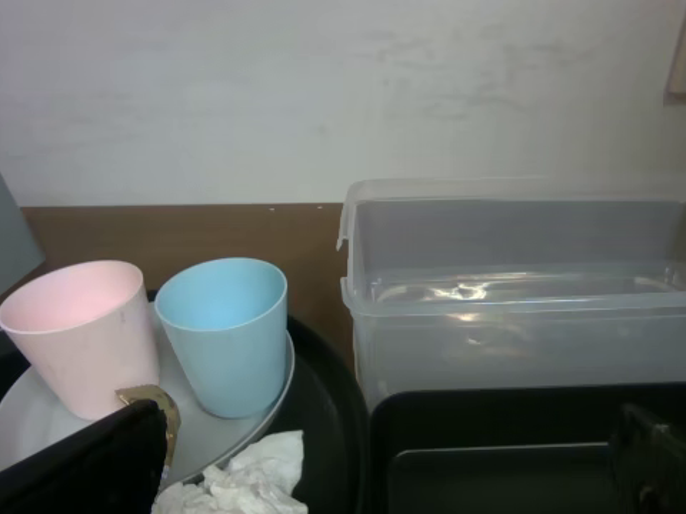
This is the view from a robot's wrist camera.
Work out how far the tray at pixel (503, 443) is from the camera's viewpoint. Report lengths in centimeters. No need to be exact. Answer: 28 centimeters
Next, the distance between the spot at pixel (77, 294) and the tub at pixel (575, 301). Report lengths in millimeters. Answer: 311 millimeters
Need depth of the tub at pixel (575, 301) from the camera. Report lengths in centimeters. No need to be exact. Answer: 24 centimeters
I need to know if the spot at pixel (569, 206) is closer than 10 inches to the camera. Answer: no
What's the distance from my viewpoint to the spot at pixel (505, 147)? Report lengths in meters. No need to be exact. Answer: 0.58 meters
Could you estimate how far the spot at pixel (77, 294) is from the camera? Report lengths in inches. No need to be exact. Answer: 13 inches
